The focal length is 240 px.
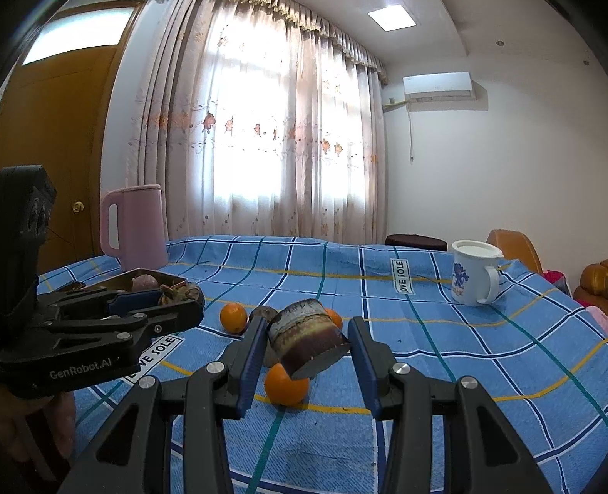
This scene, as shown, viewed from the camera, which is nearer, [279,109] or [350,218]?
[279,109]

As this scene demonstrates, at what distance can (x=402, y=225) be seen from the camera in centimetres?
247.4

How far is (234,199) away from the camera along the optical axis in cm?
136.9

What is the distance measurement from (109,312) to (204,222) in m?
1.160

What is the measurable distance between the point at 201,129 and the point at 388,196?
210.3 cm

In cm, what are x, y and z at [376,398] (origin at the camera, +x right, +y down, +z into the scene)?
(2.3, 4.8, 6.2)

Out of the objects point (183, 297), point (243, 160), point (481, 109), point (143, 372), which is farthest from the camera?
point (481, 109)

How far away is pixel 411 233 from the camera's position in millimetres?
2424

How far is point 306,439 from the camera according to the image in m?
0.123

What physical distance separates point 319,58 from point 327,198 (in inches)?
49.32

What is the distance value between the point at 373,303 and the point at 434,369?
17.1cm

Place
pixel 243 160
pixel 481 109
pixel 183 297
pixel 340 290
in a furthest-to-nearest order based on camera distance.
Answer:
pixel 481 109
pixel 243 160
pixel 340 290
pixel 183 297

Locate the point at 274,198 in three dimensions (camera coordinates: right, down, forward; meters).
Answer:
(-0.197, -0.329, 1.571)

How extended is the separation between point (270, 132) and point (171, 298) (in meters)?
1.513

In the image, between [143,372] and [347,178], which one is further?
[347,178]

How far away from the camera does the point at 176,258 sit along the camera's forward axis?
57.6cm

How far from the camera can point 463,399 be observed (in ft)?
0.163

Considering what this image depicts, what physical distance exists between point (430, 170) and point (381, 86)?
3.884 ft

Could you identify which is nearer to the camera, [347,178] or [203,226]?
[203,226]

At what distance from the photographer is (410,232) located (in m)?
2.420

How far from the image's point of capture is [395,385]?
66 millimetres

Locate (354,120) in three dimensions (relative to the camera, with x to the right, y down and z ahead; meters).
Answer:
(0.473, -1.221, 2.003)

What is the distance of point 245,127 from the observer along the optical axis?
1.292 metres
